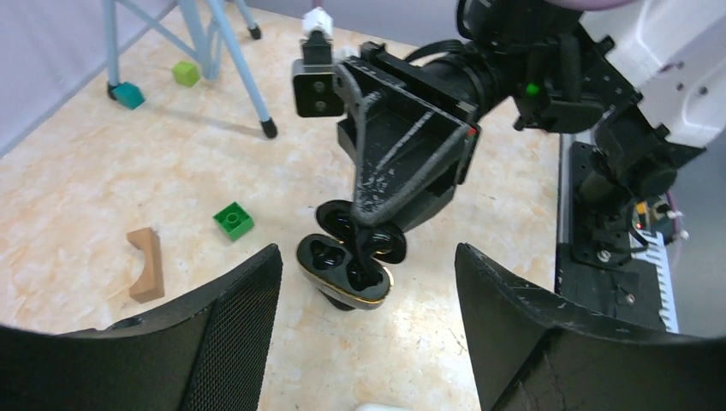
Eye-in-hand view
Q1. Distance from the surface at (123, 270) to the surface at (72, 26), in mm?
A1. 404 mm

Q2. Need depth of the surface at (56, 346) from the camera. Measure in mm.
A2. 43 mm

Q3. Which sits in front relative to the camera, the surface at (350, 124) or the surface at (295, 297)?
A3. the surface at (350, 124)

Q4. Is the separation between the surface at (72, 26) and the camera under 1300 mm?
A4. yes

